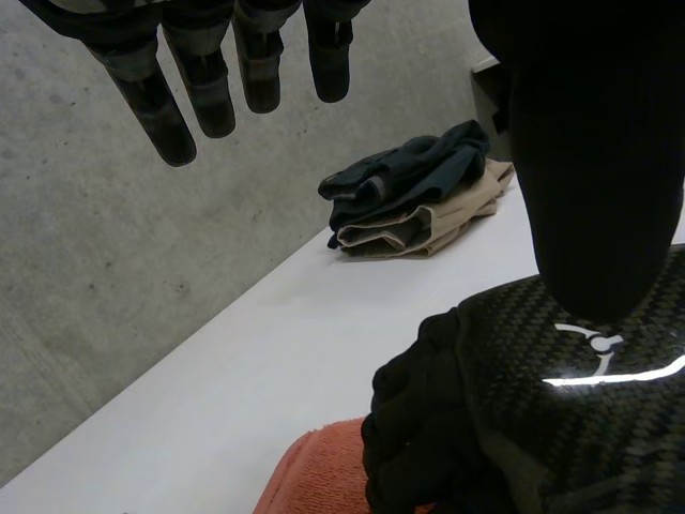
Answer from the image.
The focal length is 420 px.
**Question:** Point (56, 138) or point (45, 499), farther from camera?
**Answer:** Point (56, 138)

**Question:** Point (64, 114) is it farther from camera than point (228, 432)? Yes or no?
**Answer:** Yes

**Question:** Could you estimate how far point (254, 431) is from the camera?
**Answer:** 384 mm

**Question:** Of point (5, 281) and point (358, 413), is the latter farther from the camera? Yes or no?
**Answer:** No

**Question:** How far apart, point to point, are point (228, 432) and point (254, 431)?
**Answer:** 33 mm

